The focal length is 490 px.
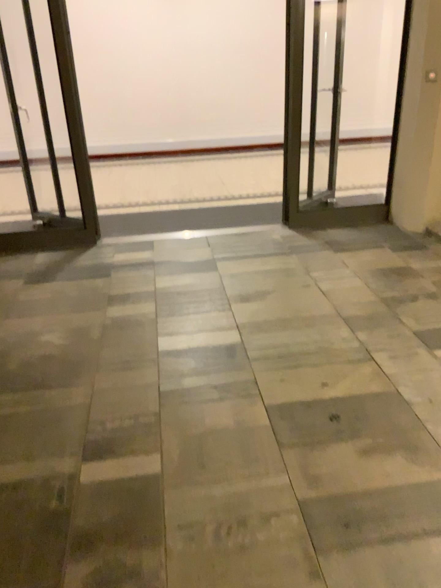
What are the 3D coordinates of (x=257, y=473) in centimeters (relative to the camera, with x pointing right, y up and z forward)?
(14, -68, 180)

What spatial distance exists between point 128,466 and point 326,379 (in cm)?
100

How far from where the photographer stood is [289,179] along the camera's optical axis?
4379 millimetres

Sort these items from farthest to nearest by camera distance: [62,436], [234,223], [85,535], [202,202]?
1. [202,202]
2. [234,223]
3. [62,436]
4. [85,535]

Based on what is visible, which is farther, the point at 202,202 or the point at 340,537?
the point at 202,202

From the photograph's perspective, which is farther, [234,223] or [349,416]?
[234,223]

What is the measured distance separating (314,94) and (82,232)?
2.50 metres

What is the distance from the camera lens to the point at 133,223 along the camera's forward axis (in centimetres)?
454

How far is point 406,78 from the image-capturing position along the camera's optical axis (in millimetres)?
3652

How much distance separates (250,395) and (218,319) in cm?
75

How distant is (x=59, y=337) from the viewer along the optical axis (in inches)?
109

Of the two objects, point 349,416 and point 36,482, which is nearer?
point 36,482

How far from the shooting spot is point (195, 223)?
4.52 m

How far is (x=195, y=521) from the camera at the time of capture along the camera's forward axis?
1.62 metres

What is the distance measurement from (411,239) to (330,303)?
1382 mm

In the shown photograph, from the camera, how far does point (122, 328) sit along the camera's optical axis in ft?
9.31

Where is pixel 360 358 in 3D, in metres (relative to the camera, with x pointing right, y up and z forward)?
(0.71, -0.35, 2.47)

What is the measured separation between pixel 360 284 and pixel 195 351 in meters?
1.29

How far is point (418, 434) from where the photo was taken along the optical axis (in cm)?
197

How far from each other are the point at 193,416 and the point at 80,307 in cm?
131

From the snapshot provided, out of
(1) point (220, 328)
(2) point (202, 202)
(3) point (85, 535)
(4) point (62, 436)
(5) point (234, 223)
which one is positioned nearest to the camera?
(3) point (85, 535)

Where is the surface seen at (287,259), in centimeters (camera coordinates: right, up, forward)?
(51, 21, 369)

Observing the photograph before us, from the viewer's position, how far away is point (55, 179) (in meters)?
4.16
